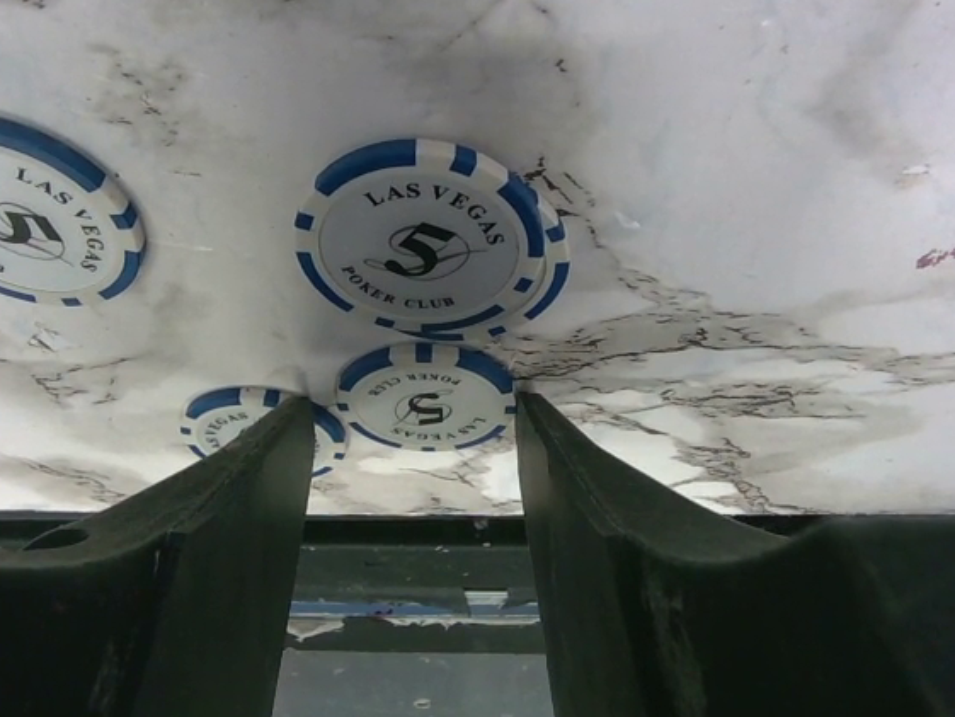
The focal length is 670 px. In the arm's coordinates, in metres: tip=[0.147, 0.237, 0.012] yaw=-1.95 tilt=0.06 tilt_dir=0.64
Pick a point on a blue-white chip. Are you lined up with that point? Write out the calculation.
Blue-white chip: pixel (7, 205)
Where the gripper would land: (415, 405)
Error right in the picture ≈ -0.064 m
Error up in the picture ≈ 0.056 m
Picture right, in the arm's axes = (cos(yaw), sin(yaw)) = (cos(-1.95), sin(-1.95)) = (-0.370, -0.929)
Picture up, in the arm's axes = (-sin(yaw), cos(yaw)) = (0.929, -0.370)
Move = error right · picture right + error up · picture up = -0.064 · (-0.370, -0.929) + 0.056 · (0.929, -0.370) = (0.076, 0.039) m
Goal = tip + move = (0.147, 0.237) + (0.076, 0.039) = (0.223, 0.276) m
Length of the move = √(0.076² + 0.039²) = 0.085 m
Lined up (within 0.02 m)? 0.085 ≥ 0.02, so no
